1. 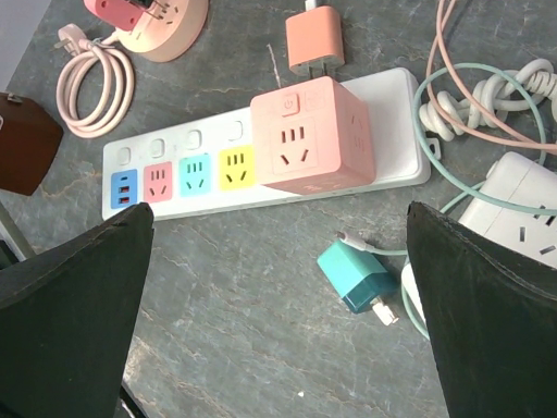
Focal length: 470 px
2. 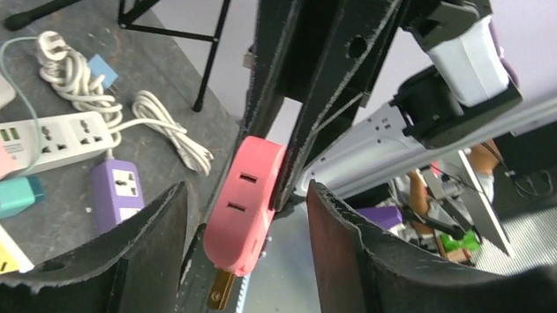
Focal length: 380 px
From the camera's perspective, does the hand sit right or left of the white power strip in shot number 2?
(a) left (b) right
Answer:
b
